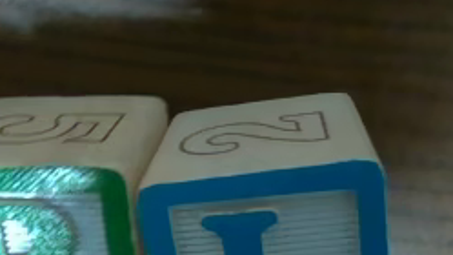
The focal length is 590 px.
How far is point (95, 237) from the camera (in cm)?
7.4
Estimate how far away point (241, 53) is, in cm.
9.4
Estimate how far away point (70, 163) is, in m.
0.07
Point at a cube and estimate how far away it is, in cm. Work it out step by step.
Pixel: (262, 190)
Edge pixels: (146, 252), (387, 223)
Span in the image = sqrt((387 - 146)^2 + (252 - 223)^2) = 243 px
Actual span ≈ 3.0 cm
Distance from the camera = focal length * actual span / span in the image = 590 * 3.0 / 243 = 7.3 cm
